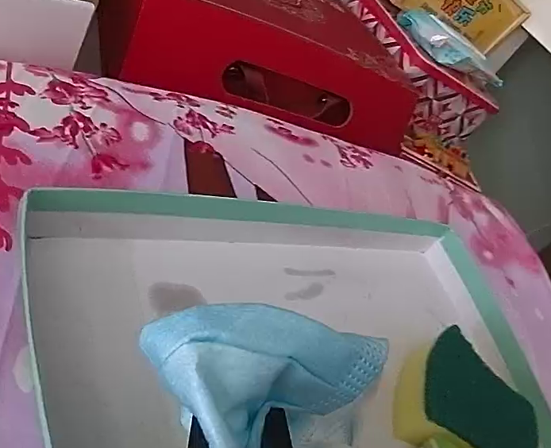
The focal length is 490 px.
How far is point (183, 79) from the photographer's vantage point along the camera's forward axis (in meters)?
0.41

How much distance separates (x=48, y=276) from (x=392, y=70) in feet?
1.56

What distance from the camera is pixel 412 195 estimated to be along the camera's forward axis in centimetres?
42.2

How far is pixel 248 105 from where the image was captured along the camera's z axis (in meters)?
0.46

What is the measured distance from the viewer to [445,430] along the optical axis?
21.7 cm

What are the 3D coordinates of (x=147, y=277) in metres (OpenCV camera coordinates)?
(-0.060, 0.025, 0.223)

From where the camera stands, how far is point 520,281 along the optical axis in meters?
0.44

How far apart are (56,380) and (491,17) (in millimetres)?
748

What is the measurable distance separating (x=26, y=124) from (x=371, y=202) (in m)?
0.25

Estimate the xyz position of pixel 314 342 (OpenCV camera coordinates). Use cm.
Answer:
(1.0, 3.0, 12.2)

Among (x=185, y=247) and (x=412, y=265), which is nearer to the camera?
(x=185, y=247)

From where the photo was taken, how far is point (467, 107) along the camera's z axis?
0.66 meters

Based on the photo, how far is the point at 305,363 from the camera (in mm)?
120

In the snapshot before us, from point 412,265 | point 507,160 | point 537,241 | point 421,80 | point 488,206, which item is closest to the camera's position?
point 412,265

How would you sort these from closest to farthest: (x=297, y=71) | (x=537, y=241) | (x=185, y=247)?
(x=185, y=247)
(x=297, y=71)
(x=537, y=241)

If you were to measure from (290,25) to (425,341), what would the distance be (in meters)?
0.33

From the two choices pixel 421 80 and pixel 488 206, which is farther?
pixel 421 80

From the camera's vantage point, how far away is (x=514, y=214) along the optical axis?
1.39 m

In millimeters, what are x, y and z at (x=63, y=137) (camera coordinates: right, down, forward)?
(-118, -52, 256)

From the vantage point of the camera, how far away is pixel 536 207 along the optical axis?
1391 millimetres

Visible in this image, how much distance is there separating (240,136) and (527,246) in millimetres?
354

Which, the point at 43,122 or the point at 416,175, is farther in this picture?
the point at 416,175

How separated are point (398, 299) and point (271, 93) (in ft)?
0.81
